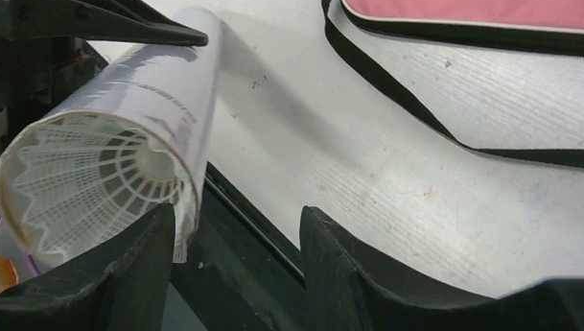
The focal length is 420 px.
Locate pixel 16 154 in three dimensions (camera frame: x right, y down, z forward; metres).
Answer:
(-0.091, -0.003, 0.127)

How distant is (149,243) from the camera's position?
0.10m

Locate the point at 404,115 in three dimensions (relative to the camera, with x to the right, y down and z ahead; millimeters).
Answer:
(97, -44, 379)

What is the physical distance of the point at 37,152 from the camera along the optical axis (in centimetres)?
13.5

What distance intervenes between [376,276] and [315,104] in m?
0.35

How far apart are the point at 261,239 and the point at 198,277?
0.354 feet

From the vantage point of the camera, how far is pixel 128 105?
139mm

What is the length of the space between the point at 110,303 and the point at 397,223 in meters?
0.33

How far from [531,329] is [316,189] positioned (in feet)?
1.26

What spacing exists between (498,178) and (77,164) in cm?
30.5

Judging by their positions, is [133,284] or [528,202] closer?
[133,284]

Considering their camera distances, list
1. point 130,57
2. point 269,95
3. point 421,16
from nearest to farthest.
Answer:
point 130,57
point 421,16
point 269,95

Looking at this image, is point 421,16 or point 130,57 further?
point 421,16

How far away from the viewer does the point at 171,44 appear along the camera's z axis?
0.822 ft

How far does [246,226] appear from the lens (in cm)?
46.7

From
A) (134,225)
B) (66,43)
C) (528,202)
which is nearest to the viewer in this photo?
(134,225)

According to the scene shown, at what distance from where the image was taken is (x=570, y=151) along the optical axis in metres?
0.32

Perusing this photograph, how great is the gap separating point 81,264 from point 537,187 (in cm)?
33.0

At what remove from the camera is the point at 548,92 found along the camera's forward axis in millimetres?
325

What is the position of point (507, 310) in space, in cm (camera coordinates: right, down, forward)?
(2.0, 1.4, 4.1)

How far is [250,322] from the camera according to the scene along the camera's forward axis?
45.8 centimetres

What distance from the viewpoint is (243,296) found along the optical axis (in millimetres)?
465

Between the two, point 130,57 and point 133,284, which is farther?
point 130,57
